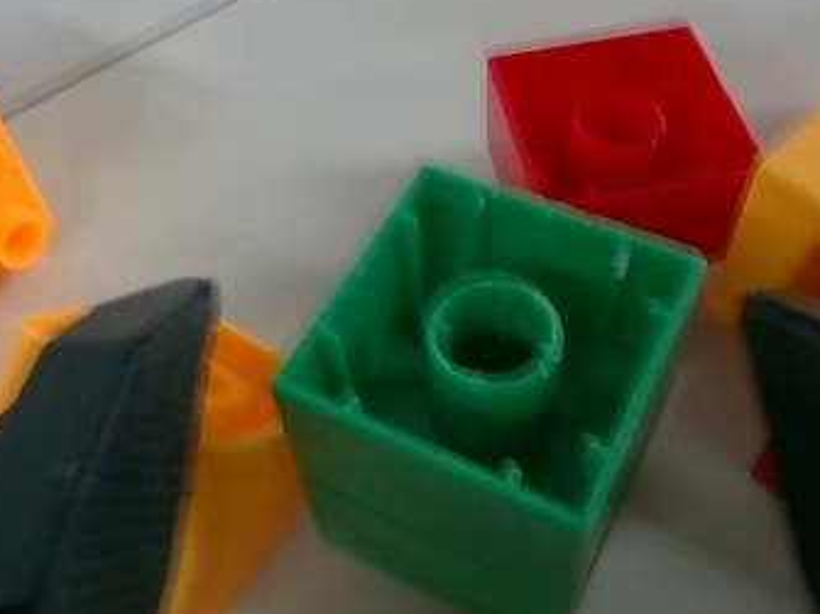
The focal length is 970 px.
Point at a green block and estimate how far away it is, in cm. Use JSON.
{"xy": [471, 397], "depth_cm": 10.2}
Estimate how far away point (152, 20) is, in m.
0.195
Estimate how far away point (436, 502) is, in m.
0.096
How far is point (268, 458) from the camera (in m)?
0.109
